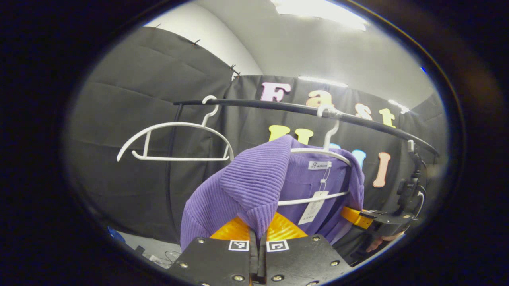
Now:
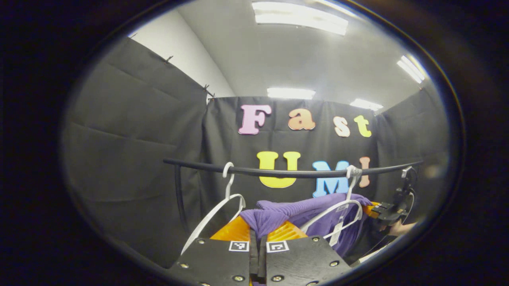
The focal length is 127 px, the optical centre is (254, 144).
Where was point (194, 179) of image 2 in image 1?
[205, 143]
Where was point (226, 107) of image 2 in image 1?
[249, 83]
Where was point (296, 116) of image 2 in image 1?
[315, 97]
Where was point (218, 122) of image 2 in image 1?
[239, 96]
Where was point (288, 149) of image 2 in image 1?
[301, 126]
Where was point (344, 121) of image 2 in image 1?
[368, 110]
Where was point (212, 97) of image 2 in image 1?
[237, 75]
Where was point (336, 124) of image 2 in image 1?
[358, 111]
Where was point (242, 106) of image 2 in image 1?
[263, 83]
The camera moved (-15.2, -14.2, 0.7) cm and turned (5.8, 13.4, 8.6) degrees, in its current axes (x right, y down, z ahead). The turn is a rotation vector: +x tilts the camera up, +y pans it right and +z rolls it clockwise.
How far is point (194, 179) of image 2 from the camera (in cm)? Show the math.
Match in image 1: (205, 143)
Lens distortion: too large to triangulate
Estimated depth ≈ 88.0 cm
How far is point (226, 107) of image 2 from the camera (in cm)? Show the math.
Match in image 1: (249, 83)
Lens distortion: too large to triangulate
Estimated depth ≈ 117.0 cm
